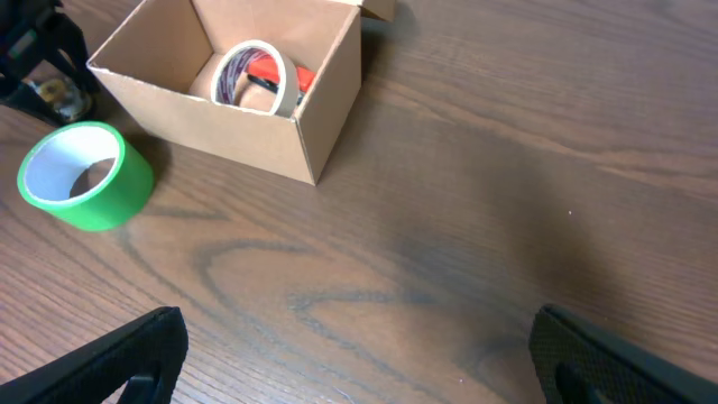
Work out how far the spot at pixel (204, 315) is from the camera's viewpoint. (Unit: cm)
29.9 cm.

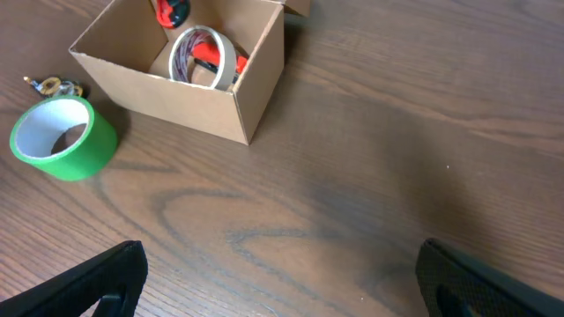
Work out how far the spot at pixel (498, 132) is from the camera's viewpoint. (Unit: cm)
34.7 cm.

